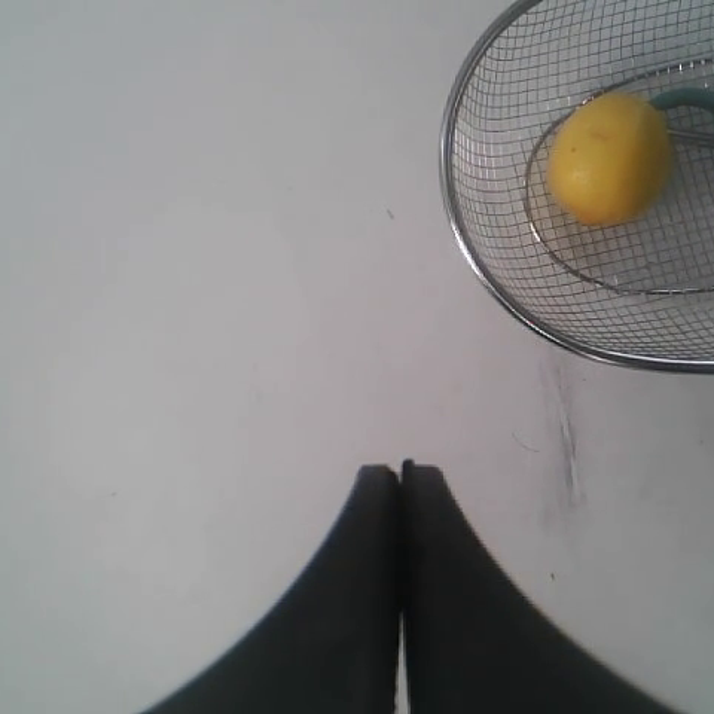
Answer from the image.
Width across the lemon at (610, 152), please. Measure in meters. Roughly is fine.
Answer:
Approximately 0.06 meters.
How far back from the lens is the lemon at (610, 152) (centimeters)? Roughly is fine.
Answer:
Approximately 34 centimeters.
